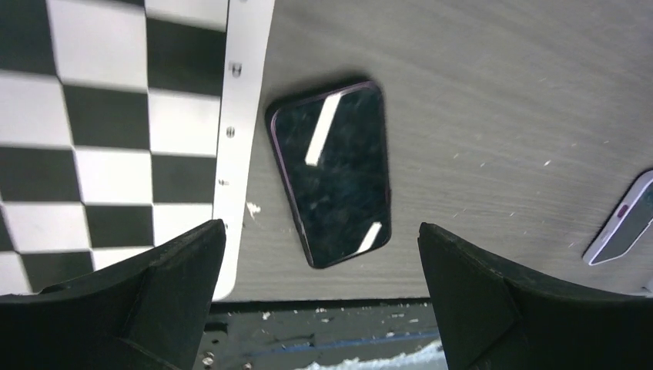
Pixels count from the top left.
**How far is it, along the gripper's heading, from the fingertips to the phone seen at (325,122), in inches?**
3.2in

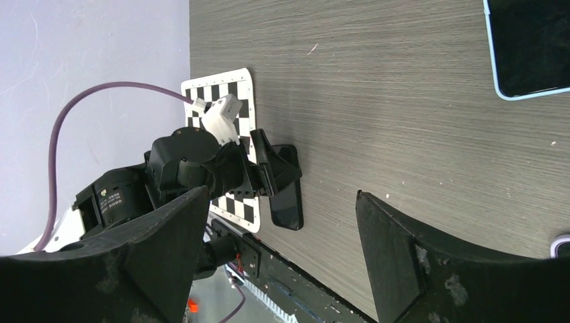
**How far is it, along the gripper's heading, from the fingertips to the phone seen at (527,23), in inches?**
6.7in

